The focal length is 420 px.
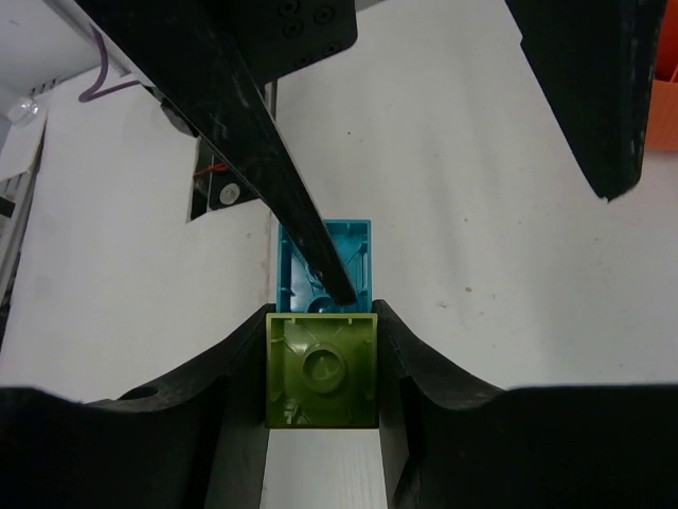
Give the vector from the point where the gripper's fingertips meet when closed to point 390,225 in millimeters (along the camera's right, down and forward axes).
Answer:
(56, -52, 282)

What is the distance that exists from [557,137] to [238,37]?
0.372 metres

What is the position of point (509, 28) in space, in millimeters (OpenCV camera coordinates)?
(192, -262, 474)

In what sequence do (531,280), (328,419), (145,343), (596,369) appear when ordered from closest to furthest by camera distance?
1. (328,419)
2. (596,369)
3. (531,280)
4. (145,343)

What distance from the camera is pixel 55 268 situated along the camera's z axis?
2.008 feet

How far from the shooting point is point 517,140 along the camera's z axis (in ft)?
1.359

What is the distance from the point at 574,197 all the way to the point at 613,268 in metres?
0.072

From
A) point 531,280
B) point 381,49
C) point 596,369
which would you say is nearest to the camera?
point 596,369

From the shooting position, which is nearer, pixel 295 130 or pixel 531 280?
pixel 531 280

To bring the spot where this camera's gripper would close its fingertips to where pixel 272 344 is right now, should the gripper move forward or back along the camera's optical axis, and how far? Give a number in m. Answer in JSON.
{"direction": "back", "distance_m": 0.030}

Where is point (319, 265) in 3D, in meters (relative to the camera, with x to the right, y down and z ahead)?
(-0.006, 0.002, 0.109)

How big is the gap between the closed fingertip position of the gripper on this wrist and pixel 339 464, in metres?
0.263

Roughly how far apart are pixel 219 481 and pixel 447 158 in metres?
0.412

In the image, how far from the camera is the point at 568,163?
386 mm

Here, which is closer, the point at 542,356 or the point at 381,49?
the point at 542,356

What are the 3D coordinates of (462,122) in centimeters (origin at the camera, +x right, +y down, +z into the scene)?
(13.0, -14.5, 44.8)

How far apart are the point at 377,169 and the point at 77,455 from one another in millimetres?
445

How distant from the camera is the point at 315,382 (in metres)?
0.118

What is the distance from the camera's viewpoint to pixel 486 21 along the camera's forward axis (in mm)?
489

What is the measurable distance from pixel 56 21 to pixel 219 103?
2.977 feet

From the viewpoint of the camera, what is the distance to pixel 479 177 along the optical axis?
415 millimetres

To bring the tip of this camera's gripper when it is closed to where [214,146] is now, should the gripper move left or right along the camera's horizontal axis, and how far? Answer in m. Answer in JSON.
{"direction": "left", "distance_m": 0.022}

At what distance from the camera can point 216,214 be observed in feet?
1.739

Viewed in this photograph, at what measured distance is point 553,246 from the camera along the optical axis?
14.28 inches

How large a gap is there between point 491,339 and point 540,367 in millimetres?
43

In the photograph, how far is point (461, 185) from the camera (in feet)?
1.373
